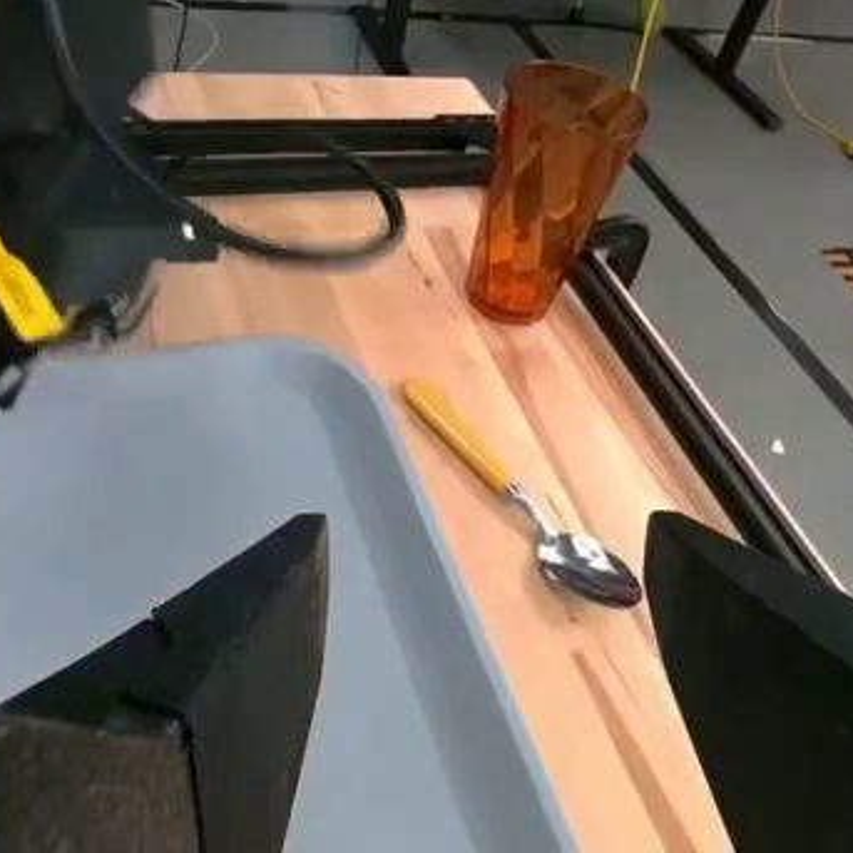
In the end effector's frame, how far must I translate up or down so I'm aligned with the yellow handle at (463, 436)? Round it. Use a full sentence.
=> The TCP, moving up or down in gripper coordinates to center on the yellow handle at (463, 436), needs to go 13 centimetres down.
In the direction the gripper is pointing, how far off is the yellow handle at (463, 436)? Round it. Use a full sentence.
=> In the pointing direction, the distance still to close between the jaws and the yellow handle at (463, 436) is 35 centimetres.
